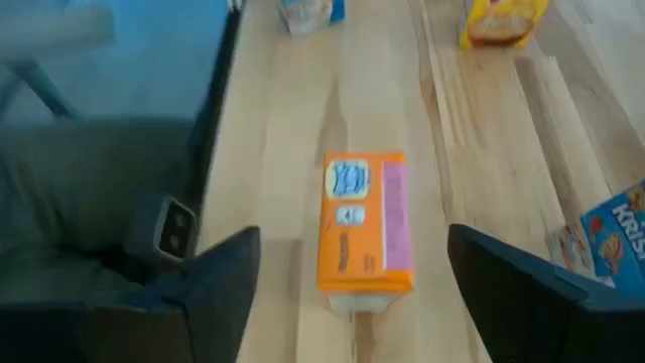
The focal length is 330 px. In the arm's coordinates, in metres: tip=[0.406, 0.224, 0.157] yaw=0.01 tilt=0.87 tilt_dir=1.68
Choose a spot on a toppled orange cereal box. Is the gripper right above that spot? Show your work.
Toppled orange cereal box: pixel (364, 243)
Where the gripper would land: (361, 266)
Offset right in the image ≈ 0.001 m
Offset up in the image ≈ 0.010 m
Image right, in the arm's axes = (cos(yaw), sin(yaw)) = (cos(0.01), sin(0.01)) = (1.000, 0.010)
Image up, in the arm's axes = (-sin(yaw), cos(yaw)) = (-0.010, 1.000)
Move = offset right * image right + offset up * image up = 0.001 * (1.000, 0.010) + 0.010 * (-0.010, 1.000) = (0.001, 0.010) m
New position = tip + move = (0.406, 0.224) + (0.001, 0.010) = (0.407, 0.234) m
Length of the move = sqrt(0.001^2 + 0.010^2) = 0.010 m
Lined up (within 0.02 m)? 0.010 < 0.02, so yes
